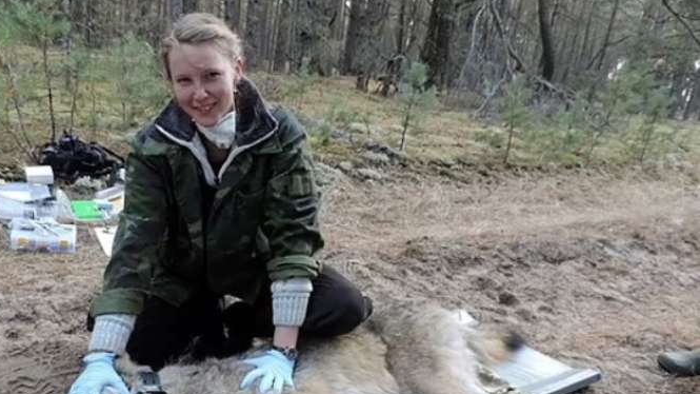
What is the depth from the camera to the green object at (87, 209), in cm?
625.8
